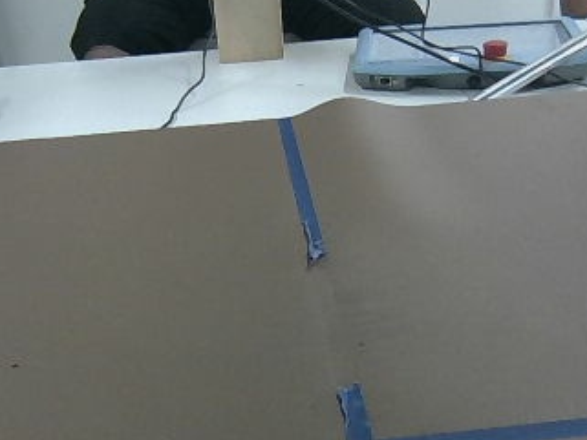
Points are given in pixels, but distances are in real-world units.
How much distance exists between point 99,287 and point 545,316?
0.221 meters

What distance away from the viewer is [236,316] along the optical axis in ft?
1.319

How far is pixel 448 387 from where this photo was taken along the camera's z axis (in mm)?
340

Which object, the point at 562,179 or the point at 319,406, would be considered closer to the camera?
the point at 319,406

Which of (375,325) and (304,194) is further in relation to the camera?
(304,194)

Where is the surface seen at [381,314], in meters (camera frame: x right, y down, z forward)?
(0.041, 0.045, 0.395)

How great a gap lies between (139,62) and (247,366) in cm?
99.4

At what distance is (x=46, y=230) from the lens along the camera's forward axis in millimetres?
506

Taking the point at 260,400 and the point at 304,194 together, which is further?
the point at 304,194

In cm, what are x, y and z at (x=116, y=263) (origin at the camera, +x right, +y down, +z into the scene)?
(-9.6, 2.4, 46.0)

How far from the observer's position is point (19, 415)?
342mm

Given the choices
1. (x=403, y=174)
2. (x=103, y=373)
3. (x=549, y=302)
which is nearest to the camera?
(x=103, y=373)

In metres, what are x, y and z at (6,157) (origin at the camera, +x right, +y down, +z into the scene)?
(-0.210, -0.045, 0.629)

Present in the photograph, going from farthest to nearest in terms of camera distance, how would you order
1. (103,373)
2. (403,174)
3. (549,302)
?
(403,174)
(549,302)
(103,373)

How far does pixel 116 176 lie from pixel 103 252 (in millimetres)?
118

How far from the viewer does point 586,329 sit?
373 millimetres

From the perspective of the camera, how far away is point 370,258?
1.469ft

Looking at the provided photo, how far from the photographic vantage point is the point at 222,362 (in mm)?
367

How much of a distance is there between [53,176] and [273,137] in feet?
0.518

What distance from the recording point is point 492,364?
1.157ft

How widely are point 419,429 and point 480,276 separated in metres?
0.125

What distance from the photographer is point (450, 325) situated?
1.252 feet

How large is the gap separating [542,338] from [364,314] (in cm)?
8.1
